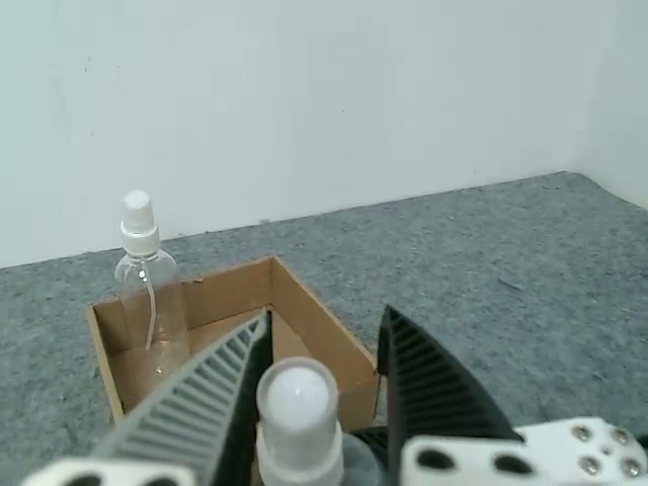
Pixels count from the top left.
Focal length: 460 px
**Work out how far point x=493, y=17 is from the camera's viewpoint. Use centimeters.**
About 62.7 cm.

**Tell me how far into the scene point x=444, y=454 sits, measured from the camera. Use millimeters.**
The camera is 71 mm from point x=444, y=454.

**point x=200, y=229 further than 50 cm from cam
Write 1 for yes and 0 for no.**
1

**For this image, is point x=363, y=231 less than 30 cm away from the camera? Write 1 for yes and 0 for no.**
0

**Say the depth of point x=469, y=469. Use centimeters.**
Roughly 6.8 cm.

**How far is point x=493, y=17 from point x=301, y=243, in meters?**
My estimate is 0.405 m.

